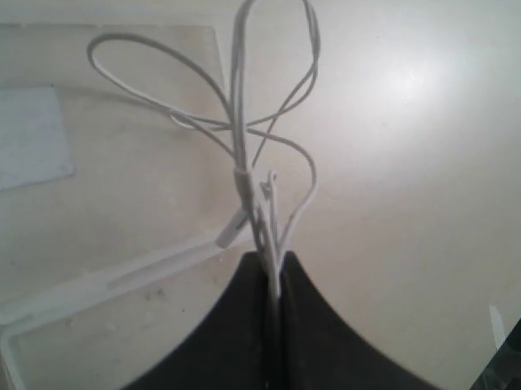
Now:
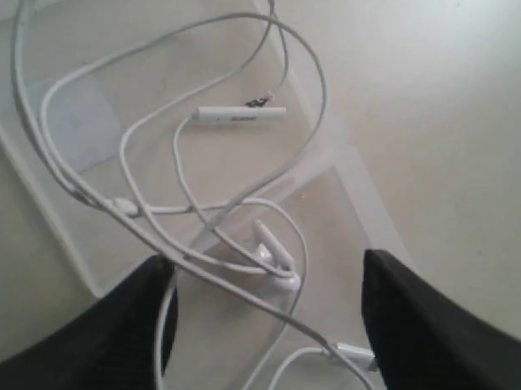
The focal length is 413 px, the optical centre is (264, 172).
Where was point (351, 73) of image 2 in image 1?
[288, 160]
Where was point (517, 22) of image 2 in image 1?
[423, 154]
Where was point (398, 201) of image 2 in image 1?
hidden
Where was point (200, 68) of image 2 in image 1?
[161, 120]
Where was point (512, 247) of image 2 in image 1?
[383, 345]
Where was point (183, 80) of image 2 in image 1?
[142, 126]
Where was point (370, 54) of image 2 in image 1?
[307, 148]
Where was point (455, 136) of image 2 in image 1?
[358, 236]
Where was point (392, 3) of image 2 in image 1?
[334, 112]
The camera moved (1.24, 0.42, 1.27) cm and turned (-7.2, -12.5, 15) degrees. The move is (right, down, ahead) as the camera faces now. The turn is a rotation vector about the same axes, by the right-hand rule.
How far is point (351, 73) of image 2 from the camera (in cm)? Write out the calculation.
Same point in image 1: (288, 160)
Lens distortion: small
Without the rotation = (288, 160) rotated by (7.2, 12.5, -15) degrees = (370, 88)
Parallax in x = 370 − 351 = 19 px
Pixels from centre = 370 − 264 = 106 px
Depth = (focal length × move right − pixels from centre × move ahead) ÷ parallax = (413 × 1.24 − 106 × 1.27) ÷ 19 = (512.12 − 134.62) ÷ 19 = 377.5 ÷ 19 = 19.9 cm
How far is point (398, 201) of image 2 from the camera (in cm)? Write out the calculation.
Same point in image 1: hidden, so can't triangulate
Estimated depth ≈ 19.8 cm
